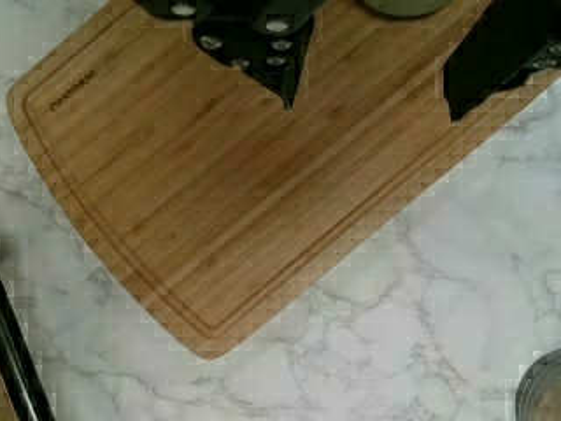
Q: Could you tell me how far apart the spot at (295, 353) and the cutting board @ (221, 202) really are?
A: About 13.7 cm apart.
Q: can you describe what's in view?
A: a wooden board with a groove around its edge lies at an angle on a white surface with grey marbling. dark gripper fingers with metal screws reach in from the top, and a greenish round thing is partly visible at the top edge. there's also part of a round, clear-looking item at the lower right and a dark bar at the lower left.
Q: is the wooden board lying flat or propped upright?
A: lying flat
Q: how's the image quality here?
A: it's a bit soft and low-res, with some blocky compression marks.
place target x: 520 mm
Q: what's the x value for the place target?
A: 520 mm
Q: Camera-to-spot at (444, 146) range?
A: 44.2 cm, roughly.
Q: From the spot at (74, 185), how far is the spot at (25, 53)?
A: Estimated: 13.4 cm.
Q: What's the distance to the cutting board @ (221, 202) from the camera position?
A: I'd estimate 44.3 cm.
